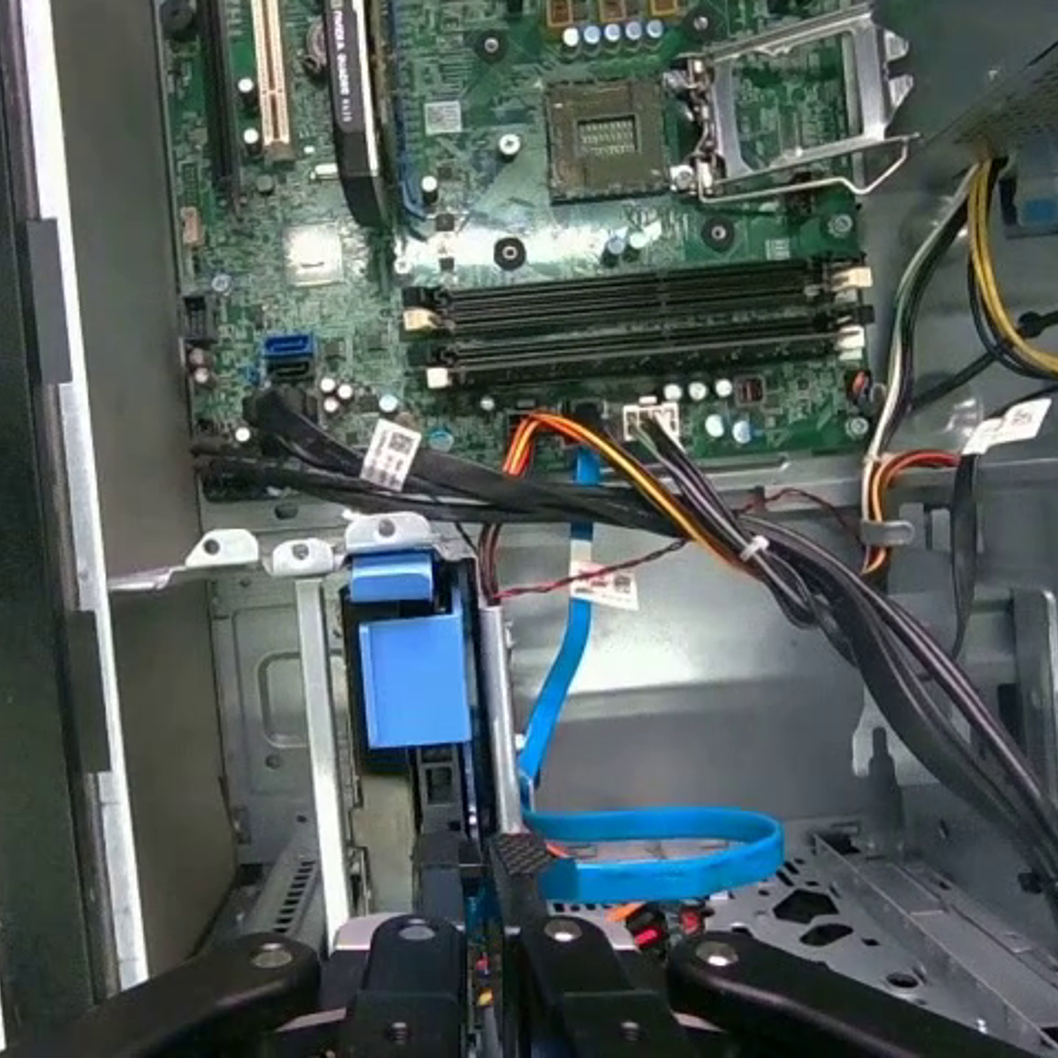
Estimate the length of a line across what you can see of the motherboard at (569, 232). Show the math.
Actual size ≈ 24.3 cm
Opposite edges: (177, 232), (858, 232)
Apparent size = 858 − 177 = 681 px
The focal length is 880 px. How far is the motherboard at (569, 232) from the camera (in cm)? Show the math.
Depth = focal length × actual size ÷ apparent size = 880 × 24.3 ÷ 681 = 31.4 cm
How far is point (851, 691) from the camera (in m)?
0.331
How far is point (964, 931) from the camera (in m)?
0.259
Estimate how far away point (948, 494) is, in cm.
26.3
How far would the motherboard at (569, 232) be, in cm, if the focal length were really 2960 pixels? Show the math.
Depth = focal length × actual size ÷ apparent size = 2960 × 24.3 ÷ 681 = 105.6 cm
